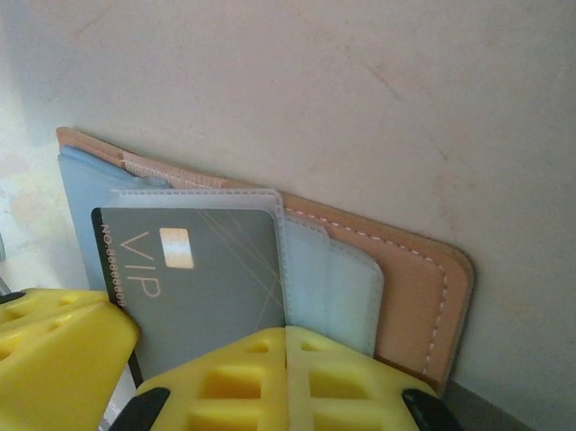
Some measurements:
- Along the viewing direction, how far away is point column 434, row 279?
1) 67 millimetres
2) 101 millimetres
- 1
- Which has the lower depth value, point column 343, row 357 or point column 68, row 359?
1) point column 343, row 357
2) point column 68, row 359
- 1
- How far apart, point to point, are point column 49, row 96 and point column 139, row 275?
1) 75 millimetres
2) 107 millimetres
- 2
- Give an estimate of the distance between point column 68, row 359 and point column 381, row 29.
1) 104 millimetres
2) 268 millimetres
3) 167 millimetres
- 1
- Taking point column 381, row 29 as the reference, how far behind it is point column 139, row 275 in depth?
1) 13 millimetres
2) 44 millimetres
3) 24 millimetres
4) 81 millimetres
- 2
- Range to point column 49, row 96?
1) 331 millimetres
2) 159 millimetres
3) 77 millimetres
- 2
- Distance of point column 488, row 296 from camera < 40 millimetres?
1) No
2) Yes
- 1
